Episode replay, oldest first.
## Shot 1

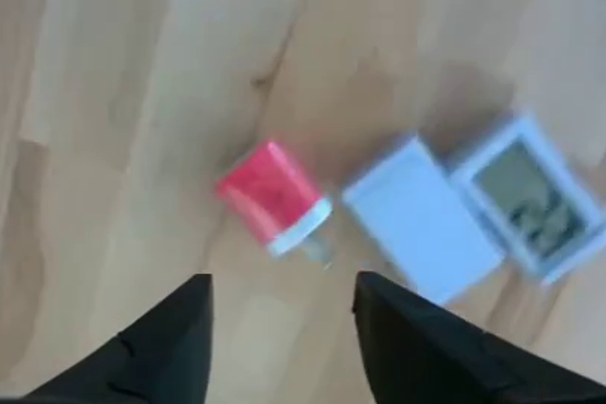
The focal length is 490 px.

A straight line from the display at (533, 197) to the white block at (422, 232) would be 4 centimeters long.
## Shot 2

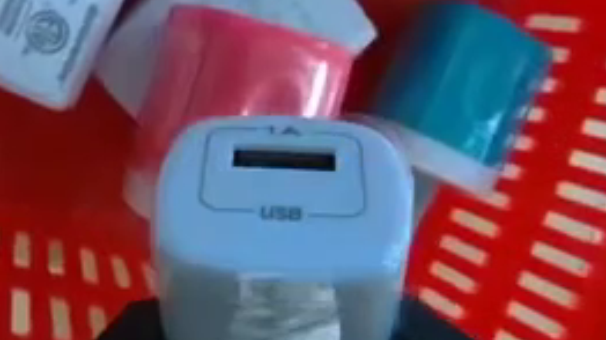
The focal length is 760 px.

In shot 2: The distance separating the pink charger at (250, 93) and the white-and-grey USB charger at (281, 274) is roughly 5 centimeters.
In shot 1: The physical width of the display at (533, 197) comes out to 4 centimeters.
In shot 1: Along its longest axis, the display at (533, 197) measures 6 centimeters.
